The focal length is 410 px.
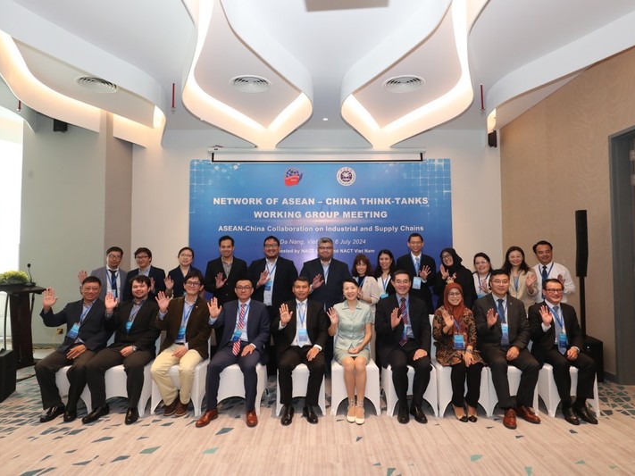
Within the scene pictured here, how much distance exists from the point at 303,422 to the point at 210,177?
419 centimetres

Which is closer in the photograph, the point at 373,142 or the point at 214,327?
the point at 214,327

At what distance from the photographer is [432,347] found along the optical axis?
397 cm

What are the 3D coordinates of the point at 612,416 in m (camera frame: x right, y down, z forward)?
(2.53, 1.53, 3.54)

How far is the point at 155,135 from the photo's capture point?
6.60m

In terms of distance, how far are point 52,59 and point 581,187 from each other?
236 inches

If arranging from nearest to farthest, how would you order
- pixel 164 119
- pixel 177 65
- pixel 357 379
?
1. pixel 357 379
2. pixel 177 65
3. pixel 164 119

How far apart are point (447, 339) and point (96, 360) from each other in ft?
10.3

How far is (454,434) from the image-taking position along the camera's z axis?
3.24 m

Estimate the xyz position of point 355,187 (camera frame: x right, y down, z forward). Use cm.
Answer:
(58, -78, 640)

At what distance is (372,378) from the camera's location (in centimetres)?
361

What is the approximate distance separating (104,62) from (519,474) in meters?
4.87

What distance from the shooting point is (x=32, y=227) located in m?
5.92

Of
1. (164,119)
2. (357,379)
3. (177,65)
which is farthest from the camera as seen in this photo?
(164,119)

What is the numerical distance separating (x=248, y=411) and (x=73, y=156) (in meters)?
4.71

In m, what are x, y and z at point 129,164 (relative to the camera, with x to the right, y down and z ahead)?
(-3.03, -1.18, 6.56)

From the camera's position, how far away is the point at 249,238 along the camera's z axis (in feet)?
20.8

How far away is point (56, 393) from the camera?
3563 mm

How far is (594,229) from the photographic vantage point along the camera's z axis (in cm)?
474

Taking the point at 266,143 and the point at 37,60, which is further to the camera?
the point at 266,143

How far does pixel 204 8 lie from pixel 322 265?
2.73 m

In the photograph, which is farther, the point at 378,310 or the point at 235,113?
the point at 235,113

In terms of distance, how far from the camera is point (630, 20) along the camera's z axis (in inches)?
136
